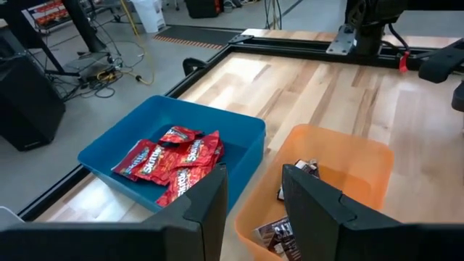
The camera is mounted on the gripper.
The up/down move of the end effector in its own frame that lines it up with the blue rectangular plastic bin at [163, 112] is 6.9cm down.
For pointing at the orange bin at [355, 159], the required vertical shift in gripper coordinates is down.
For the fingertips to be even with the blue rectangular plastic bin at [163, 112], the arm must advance 37.1cm.
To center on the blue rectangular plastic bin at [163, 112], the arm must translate left.
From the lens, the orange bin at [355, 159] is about 32.5cm away.
